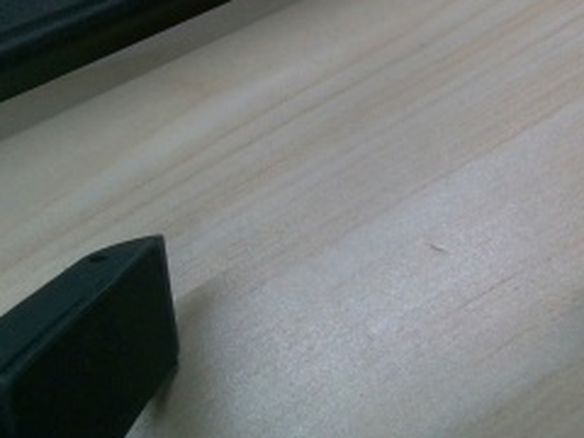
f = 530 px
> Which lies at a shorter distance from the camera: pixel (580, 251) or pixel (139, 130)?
pixel (580, 251)
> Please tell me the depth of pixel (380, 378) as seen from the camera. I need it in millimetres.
99mm
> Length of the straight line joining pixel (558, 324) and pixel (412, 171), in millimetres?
45mm
